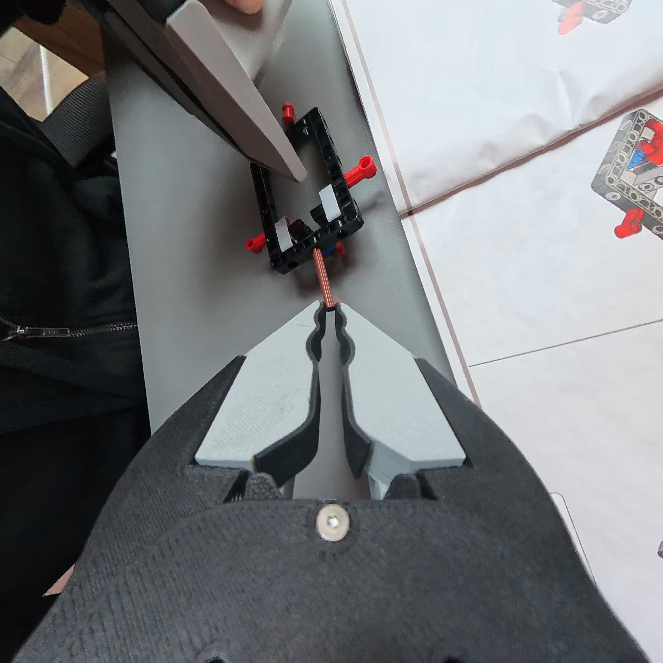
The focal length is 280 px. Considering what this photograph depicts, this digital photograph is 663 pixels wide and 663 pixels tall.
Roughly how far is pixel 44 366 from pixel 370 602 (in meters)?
0.29

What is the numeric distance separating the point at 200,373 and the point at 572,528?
0.24 meters

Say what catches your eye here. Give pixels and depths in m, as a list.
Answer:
- grey board [201, 251]: 0.218 m
- brown axle [323, 278]: 0.142 m

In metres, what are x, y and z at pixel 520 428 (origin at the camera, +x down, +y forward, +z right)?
(0.045, 0.129, 0.087)

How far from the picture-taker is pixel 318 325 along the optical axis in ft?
0.38

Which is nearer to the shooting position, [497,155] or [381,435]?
[381,435]

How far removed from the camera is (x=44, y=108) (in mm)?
1691

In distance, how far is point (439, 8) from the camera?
13.8cm

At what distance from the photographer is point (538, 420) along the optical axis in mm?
126

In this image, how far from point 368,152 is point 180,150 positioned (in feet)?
0.53

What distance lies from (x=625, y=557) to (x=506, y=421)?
0.216ft

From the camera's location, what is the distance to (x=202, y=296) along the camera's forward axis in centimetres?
21.8

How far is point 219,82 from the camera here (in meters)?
0.10

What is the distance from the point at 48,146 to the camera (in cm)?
24.4

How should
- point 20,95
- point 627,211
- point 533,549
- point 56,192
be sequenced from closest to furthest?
1. point 533,549
2. point 627,211
3. point 56,192
4. point 20,95

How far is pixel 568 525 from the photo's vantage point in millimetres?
122

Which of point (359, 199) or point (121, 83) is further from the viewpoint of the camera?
point (121, 83)

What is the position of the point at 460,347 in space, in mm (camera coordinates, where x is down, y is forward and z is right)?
(8, 138, 64)
